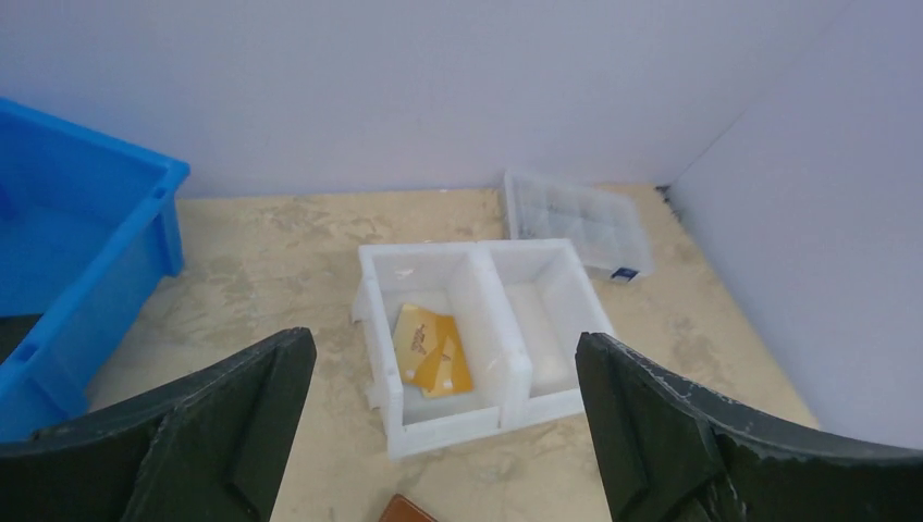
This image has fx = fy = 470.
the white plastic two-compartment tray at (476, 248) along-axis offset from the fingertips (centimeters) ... 25.0
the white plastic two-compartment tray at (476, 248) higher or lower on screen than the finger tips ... higher
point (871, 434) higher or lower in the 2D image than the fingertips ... lower
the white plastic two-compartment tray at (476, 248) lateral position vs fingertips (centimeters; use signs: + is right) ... 1.6
